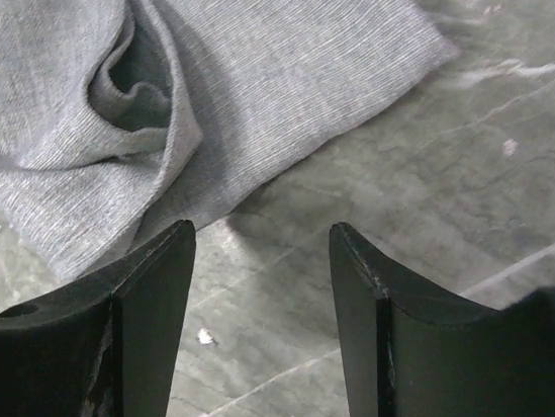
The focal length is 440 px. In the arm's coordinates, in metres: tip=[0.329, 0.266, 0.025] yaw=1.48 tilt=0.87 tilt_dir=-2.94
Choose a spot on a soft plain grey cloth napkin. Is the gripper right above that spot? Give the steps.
Soft plain grey cloth napkin: at (174, 57)
Spot straight below the gripper: (275, 225)
Error right in the image ≈ -0.032 m
Error up in the image ≈ 0.059 m
Image right, in the arm's axes = (cos(yaw), sin(yaw)) = (cos(1.48), sin(1.48)) = (0.091, 0.996)
Image up, in the arm's axes = (-sin(yaw), cos(yaw)) = (-0.996, 0.091)
Move = error right × image right + error up × image up = -0.032 × (0.091, 0.996) + 0.059 × (-0.996, 0.091) = (-0.062, -0.027) m
Target = tip + move = (0.329, 0.266) + (-0.062, -0.027) = (0.267, 0.239) m
Length of the move = √((-0.062)² + (-0.027)²) = 0.068 m
Lined up (within 0.02 m)? 0.068 ≥ 0.02, so no
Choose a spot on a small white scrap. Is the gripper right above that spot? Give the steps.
Small white scrap: at (511, 145)
Spot straight below the gripper: (275, 225)
Error right in the image ≈ 0.078 m
Error up in the image ≈ 0.028 m
Image right, in the arm's axes = (cos(yaw), sin(yaw)) = (cos(1.48), sin(1.48)) = (0.091, 0.996)
Image up, in the arm's axes = (-sin(yaw), cos(yaw)) = (-0.996, 0.091)
Move = error right × image right + error up × image up = 0.078 × (0.091, 0.996) + 0.028 × (-0.996, 0.091) = (-0.021, 0.080) m
Target = tip + move = (0.329, 0.266) + (-0.021, 0.080) = (0.308, 0.346) m
Length of the move = √((-0.021)² + 0.080²) = 0.083 m
Lined up (within 0.02 m)? 0.083 ≥ 0.02, so no
